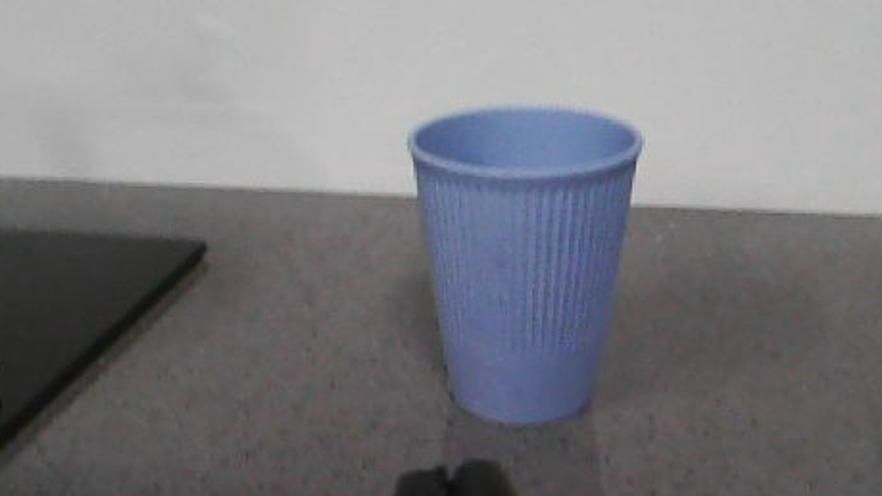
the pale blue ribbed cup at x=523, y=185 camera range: 12in
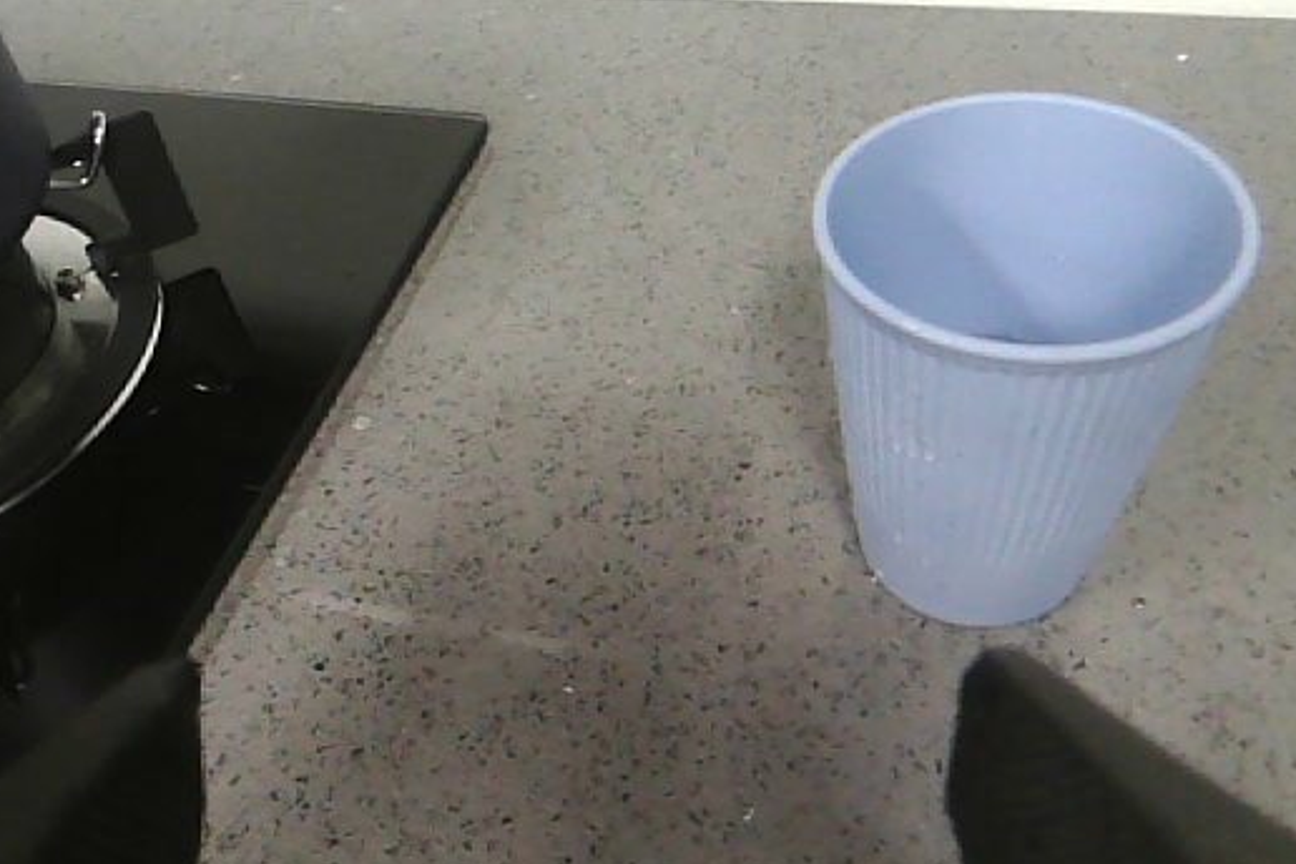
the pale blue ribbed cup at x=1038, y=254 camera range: 11in
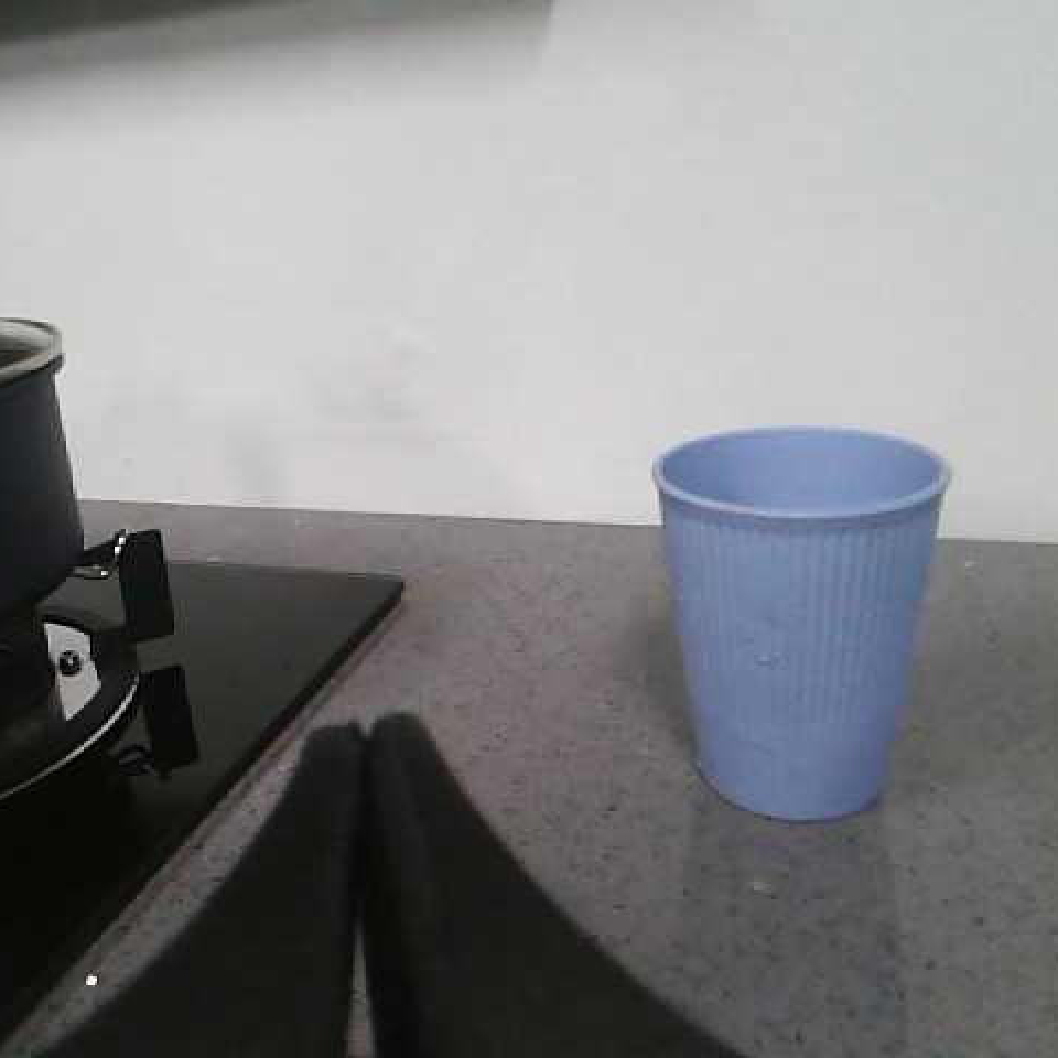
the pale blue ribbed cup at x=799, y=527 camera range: 11in
